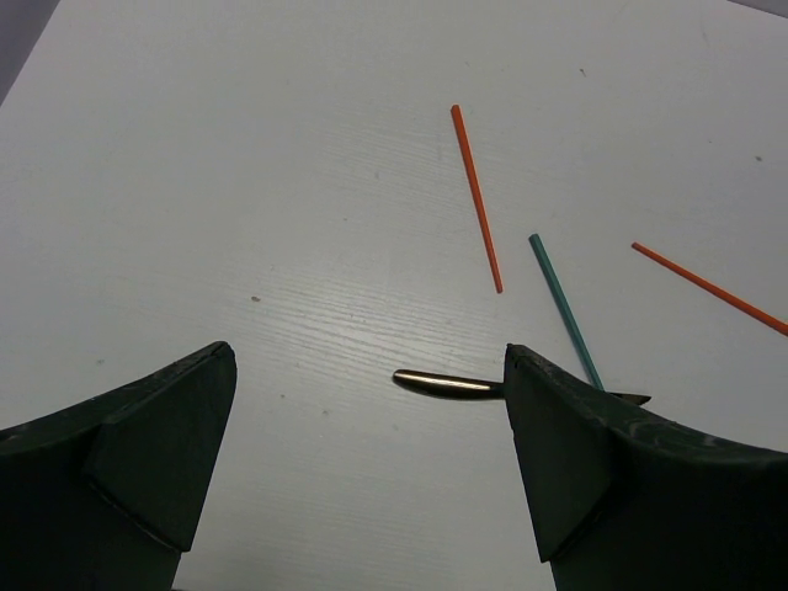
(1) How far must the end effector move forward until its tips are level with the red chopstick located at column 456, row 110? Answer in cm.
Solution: 35.1 cm
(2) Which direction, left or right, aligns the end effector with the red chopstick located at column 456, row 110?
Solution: Right
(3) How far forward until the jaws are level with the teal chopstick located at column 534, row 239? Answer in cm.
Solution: 23.3 cm
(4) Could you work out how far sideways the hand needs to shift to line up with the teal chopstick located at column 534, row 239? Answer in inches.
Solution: 5.4 in to the right
